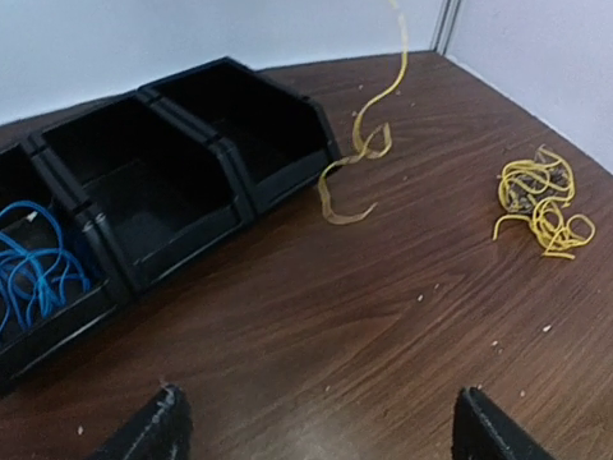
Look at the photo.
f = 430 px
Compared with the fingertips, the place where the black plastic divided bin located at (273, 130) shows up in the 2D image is higher.
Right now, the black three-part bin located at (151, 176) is 37 centimetres from the gripper tips.
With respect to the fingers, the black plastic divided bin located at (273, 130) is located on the left.
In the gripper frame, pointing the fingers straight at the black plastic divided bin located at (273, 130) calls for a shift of 5 centimetres left and 5 centimetres down.
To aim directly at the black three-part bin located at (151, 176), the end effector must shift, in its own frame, down.
